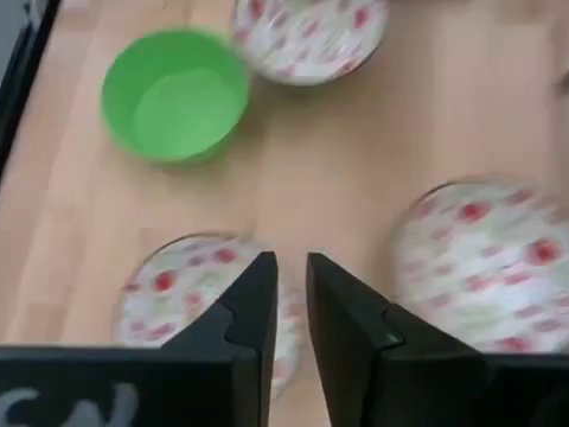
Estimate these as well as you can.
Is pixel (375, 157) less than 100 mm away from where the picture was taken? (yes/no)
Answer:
no
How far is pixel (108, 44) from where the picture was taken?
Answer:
360 mm
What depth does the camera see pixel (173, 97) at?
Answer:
339 mm
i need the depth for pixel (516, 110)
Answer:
341 mm
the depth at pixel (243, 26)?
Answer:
315 mm
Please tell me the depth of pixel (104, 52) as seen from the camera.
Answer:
358 mm
